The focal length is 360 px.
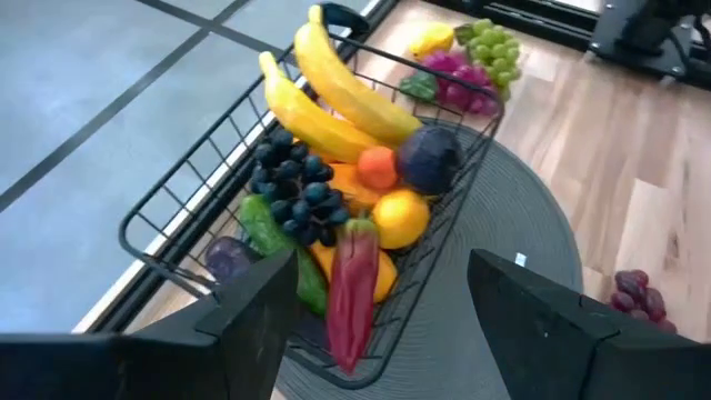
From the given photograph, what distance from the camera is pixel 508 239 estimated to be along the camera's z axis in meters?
0.39

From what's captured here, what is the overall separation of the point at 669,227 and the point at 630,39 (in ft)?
0.93

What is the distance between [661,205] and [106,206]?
5.412ft

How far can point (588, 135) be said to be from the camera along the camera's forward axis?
459mm

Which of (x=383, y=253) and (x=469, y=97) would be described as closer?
(x=383, y=253)

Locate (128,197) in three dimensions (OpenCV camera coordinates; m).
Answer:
(-0.903, -0.026, 1.405)

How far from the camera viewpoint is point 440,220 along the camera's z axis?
0.40m

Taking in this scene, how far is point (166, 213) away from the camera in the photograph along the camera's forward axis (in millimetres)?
1356

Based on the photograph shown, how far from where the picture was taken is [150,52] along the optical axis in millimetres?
1818

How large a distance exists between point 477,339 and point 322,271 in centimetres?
16.0

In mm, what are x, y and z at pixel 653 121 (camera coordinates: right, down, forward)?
(390, -108, 469)

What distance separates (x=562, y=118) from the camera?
0.47 m

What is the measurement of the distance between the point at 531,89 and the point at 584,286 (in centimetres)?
28.0

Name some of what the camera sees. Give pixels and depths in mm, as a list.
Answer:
- red chilli (354,291): 294 mm

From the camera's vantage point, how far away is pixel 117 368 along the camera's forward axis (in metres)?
0.04

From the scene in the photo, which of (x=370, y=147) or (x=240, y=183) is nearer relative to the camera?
(x=370, y=147)

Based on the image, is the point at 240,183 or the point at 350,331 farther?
the point at 240,183

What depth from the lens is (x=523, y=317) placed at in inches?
3.08
